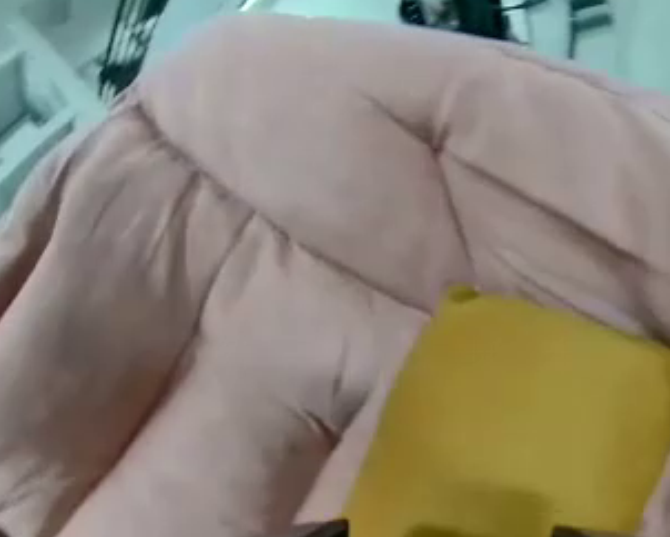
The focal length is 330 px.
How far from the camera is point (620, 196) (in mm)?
144

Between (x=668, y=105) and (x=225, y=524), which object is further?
(x=225, y=524)

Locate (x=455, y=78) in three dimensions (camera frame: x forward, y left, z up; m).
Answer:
(0.213, -0.070, 0.130)

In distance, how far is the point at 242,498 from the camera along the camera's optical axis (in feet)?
0.758

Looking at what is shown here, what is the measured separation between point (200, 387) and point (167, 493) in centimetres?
8.8

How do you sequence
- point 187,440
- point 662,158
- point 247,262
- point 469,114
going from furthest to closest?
1. point 247,262
2. point 187,440
3. point 469,114
4. point 662,158

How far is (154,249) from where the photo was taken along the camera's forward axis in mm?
278

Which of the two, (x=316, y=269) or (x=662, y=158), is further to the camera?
(x=316, y=269)

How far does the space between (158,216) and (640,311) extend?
350 mm

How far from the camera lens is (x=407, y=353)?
0.257 m

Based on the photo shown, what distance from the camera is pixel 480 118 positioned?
0.667 ft

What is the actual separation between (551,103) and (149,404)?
1.177 ft

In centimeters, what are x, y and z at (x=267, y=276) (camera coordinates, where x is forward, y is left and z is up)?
(29.3, 5.6, -0.6)

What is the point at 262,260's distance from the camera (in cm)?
30.0

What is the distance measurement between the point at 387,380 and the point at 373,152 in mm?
170

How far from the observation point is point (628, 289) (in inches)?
5.53

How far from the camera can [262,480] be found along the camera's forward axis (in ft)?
0.784

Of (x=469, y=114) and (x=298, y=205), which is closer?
(x=469, y=114)

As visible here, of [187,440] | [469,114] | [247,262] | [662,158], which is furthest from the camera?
[247,262]

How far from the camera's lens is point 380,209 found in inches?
10.03

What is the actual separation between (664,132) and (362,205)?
0.666ft

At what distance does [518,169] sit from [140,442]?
0.339 m

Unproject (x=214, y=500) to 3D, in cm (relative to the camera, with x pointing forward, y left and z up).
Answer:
(22.7, 10.6, -16.8)
